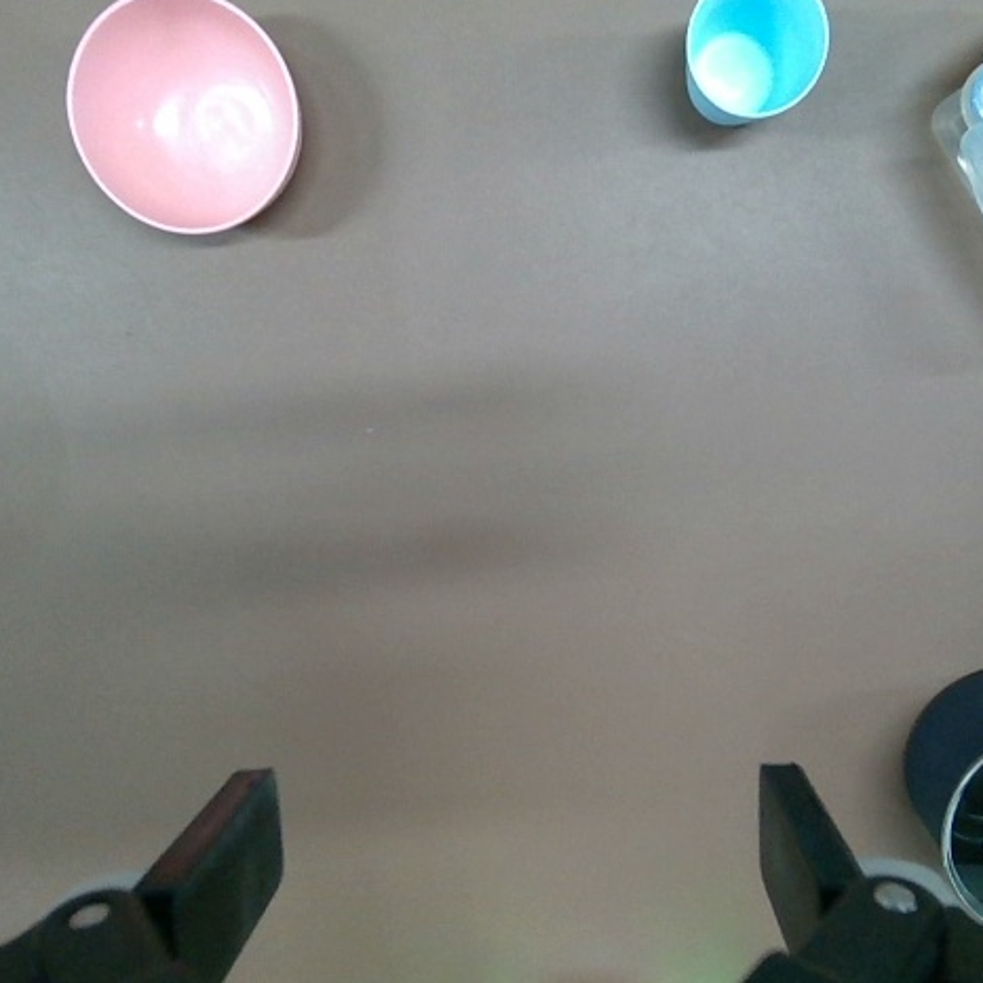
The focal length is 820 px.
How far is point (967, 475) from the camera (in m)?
0.57
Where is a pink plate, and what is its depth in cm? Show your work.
Location: (180, 91)
Edge pixels: (68, 110), (298, 110)
Size in the image = 298 − 68 = 230 px
Actual size ≈ 13.5 cm
Depth = focal length × actual size / size in the image = 820 × 13.5 / 230 = 48.1 cm
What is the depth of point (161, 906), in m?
0.11
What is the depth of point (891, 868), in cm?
64.3
